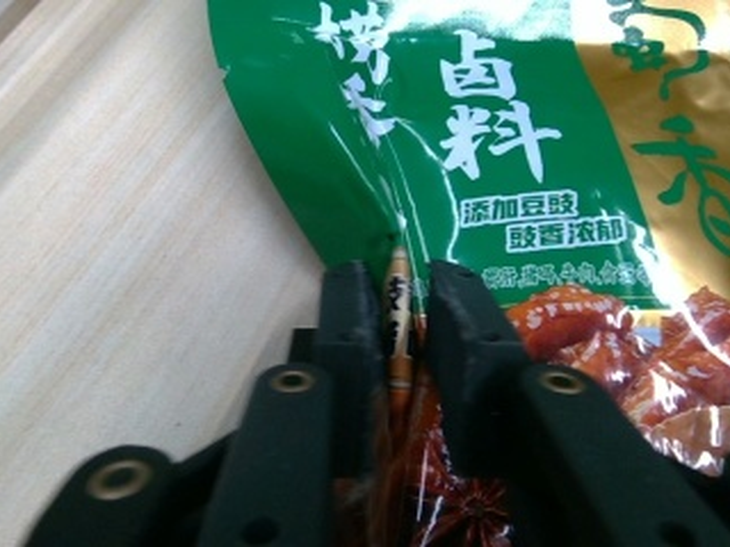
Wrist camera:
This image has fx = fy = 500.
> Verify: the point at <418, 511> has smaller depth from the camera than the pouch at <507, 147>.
yes
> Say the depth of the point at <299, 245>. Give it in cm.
12.1
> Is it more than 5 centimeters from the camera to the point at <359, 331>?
yes
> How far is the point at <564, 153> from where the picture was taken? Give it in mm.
123
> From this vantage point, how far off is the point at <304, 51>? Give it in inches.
4.6
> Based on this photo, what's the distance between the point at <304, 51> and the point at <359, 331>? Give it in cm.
7.6
